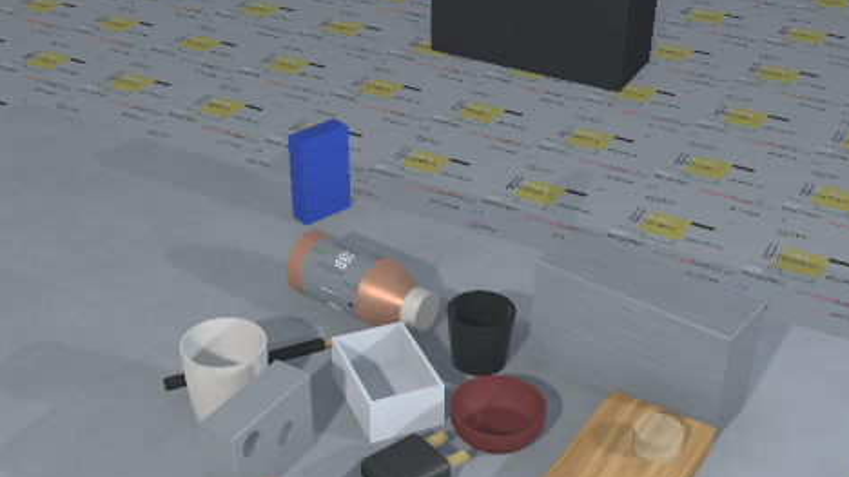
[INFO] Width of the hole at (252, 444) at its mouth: 1.7cm
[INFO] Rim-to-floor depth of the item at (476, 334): 3.6cm
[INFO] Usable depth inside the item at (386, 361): 3.0cm
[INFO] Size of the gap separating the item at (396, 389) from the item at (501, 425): 0.4cm
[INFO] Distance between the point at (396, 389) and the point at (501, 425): 7.9cm
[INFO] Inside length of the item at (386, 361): 7.1cm
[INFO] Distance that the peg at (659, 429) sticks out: 1.4cm
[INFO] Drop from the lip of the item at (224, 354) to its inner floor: 5.0cm
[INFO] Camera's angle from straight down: 58°
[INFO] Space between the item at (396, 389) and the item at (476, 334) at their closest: 2.8cm
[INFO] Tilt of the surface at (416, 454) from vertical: 90°
